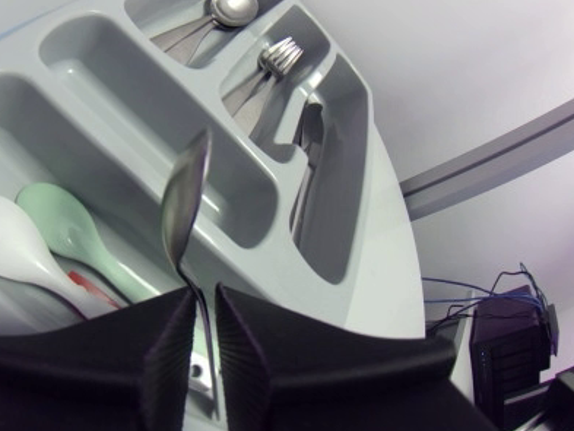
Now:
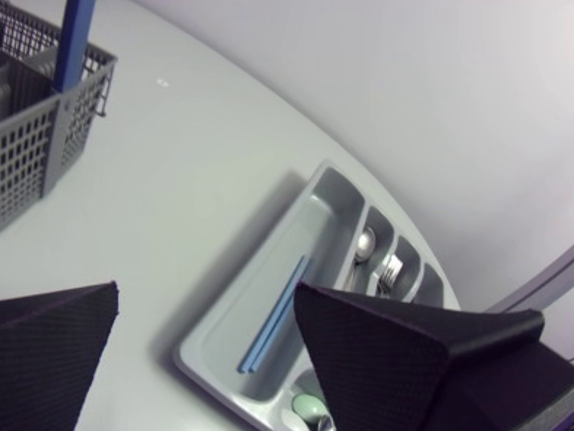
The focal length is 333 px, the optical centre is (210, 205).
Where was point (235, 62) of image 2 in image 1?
out of view
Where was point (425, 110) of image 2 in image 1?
out of view
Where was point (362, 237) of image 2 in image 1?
out of view
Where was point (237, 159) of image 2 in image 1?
out of view
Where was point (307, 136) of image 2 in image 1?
out of view
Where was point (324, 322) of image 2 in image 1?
on the gripper
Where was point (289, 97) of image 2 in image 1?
out of view
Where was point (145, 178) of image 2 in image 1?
out of view
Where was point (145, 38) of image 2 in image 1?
out of view
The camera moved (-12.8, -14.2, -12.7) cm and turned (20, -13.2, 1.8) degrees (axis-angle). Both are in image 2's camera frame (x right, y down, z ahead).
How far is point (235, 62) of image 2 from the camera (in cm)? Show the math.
In image 1: out of view, so can't triangulate
Estimated depth ≈ 70.8 cm
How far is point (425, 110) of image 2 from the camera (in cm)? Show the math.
In image 1: out of view, so can't triangulate
Estimated depth ≈ 56.5 cm
